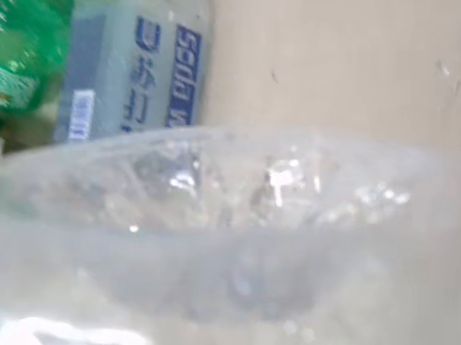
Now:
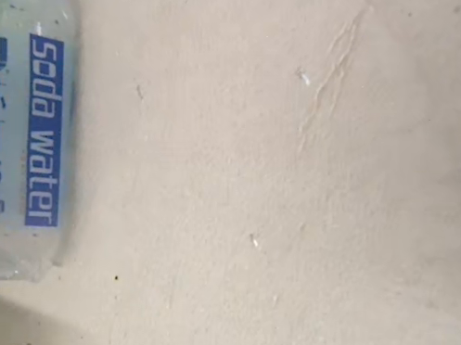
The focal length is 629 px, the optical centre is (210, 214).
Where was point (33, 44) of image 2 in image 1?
[179, 33]
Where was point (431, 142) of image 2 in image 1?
out of view
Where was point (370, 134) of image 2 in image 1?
out of view
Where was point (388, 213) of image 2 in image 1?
out of view
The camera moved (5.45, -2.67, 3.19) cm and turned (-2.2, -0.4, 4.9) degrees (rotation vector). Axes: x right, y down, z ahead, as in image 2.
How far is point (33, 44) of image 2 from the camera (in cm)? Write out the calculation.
Match in image 1: (179, 33)
Lens distortion: small, but non-square pixels can throw off triangulation
Estimated depth ≈ 26.1 cm
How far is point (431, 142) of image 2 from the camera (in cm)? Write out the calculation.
Match in image 1: out of view, so can't triangulate
Estimated depth ≈ 17.4 cm
